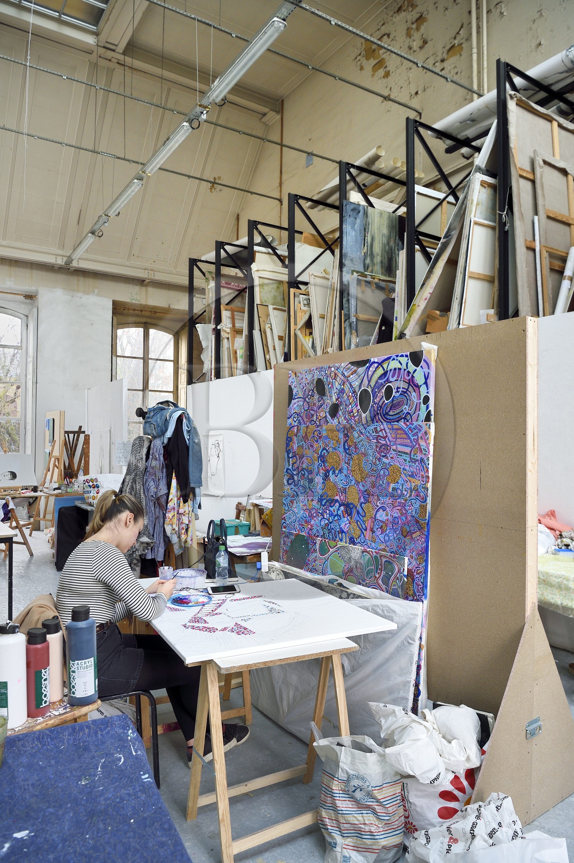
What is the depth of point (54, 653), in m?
1.659
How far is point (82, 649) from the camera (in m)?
1.628
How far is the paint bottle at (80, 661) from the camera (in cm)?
167.0
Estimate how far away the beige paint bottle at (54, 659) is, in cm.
169.0
